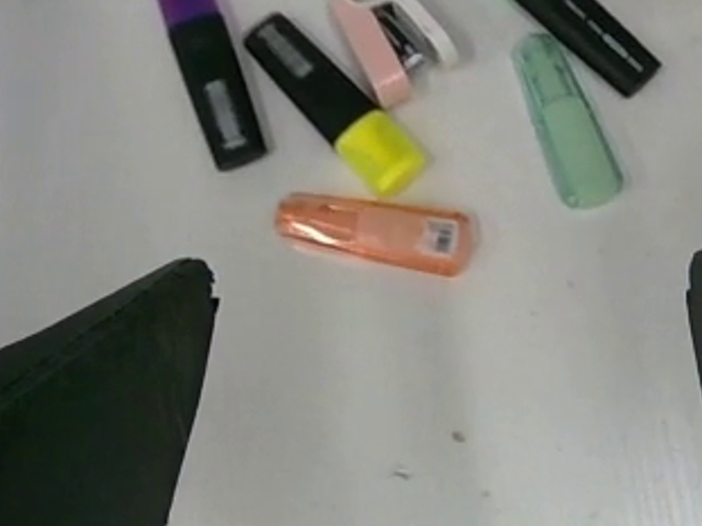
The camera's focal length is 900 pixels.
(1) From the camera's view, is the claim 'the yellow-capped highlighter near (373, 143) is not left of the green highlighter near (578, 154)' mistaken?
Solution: yes
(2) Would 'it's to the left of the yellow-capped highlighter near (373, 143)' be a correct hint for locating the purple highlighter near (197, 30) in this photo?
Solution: yes
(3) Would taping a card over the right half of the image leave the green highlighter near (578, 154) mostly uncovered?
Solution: no
